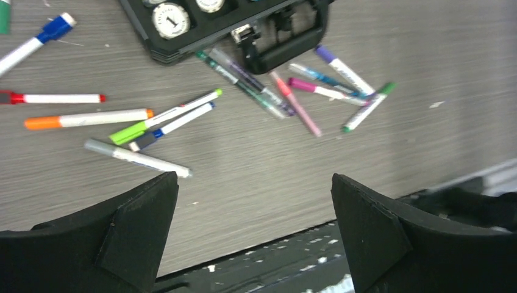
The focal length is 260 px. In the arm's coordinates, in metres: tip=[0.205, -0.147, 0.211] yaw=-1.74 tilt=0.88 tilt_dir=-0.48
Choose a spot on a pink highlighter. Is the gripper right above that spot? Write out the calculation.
Pink highlighter: at (284, 88)
Going straight down, the gripper lands at: (201, 154)
Offset right in the image: about 0.111 m
Offset up in the image: about 0.090 m
Image right, in the arm's axes = (cos(yaw), sin(yaw)) = (cos(-1.74), sin(-1.74)) = (-0.168, -0.986)
Image up, in the arm's axes = (-sin(yaw), cos(yaw)) = (0.986, -0.168)
Move = offset right * image right + offset up * image up = 0.111 * (-0.168, -0.986) + 0.090 * (0.986, -0.168) = (0.070, -0.125) m
Goal = tip + move = (0.205, -0.147) + (0.070, -0.125) = (0.275, -0.272) m
Distance to move = sqrt(0.070^2 + (-0.125)^2) = 0.143 m
Lined up (within 0.02 m)? 0.143 >= 0.02, so no
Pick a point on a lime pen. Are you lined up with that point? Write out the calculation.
Lime pen: at (122, 137)
Going straight down, the gripper lands at: (201, 154)
Offset right in the image: about -0.090 m
Offset up in the image: about 0.023 m
Image right, in the arm's axes = (cos(yaw), sin(yaw)) = (cos(-1.74), sin(-1.74)) = (-0.168, -0.986)
Image up, in the arm's axes = (-sin(yaw), cos(yaw)) = (0.986, -0.168)
Move = offset right * image right + offset up * image up = -0.090 * (-0.168, -0.986) + 0.023 * (0.986, -0.168) = (0.038, 0.085) m
Goal = tip + move = (0.205, -0.147) + (0.038, 0.085) = (0.243, -0.062) m
Distance to move = sqrt(0.038^2 + 0.085^2) = 0.093 m
Lined up (within 0.02 m)? 0.093 >= 0.02, so no
